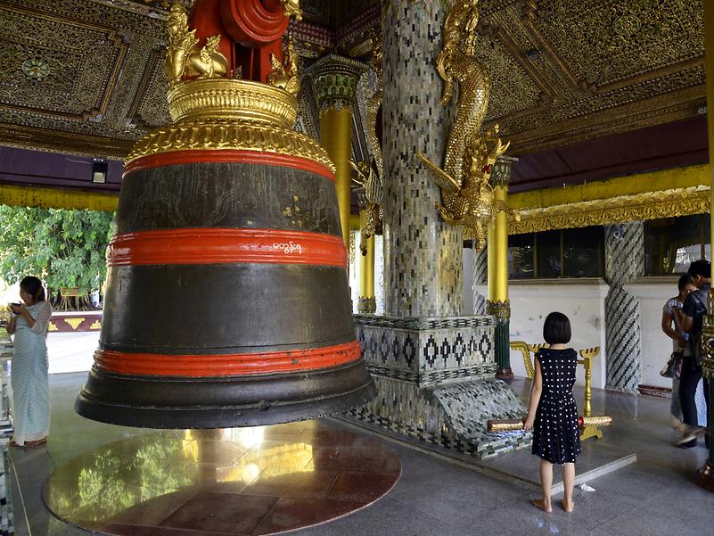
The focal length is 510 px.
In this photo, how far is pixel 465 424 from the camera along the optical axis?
372cm

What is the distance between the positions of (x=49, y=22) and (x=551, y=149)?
25.1 feet

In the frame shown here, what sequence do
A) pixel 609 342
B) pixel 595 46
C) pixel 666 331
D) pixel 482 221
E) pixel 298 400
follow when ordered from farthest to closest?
1. pixel 609 342
2. pixel 595 46
3. pixel 666 331
4. pixel 482 221
5. pixel 298 400

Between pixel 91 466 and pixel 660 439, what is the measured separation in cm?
463

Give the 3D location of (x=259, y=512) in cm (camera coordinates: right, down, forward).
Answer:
(-45, 113, 236)

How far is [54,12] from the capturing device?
5.85 meters

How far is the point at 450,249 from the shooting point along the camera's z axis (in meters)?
4.22

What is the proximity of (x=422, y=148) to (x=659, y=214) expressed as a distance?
17.3 feet

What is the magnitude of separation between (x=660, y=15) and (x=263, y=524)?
6.34 meters

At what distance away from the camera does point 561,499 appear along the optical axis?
9.57 ft

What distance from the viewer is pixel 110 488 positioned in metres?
2.71

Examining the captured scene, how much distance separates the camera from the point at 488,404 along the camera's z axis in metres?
4.01

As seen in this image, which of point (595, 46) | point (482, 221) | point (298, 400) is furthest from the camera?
point (595, 46)

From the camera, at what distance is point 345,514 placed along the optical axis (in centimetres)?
227

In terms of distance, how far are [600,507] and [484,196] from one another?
224cm

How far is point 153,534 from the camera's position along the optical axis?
2159 mm

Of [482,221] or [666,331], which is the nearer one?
[482,221]

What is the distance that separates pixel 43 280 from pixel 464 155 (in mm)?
18743

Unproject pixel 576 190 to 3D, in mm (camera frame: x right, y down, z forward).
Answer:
(3841, -1358, 8759)

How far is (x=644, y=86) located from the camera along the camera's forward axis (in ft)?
21.0

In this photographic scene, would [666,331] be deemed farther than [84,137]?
No

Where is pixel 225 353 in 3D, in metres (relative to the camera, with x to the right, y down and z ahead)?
(-0.23, 0.15, 0.91)

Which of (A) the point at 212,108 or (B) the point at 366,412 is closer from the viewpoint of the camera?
(A) the point at 212,108
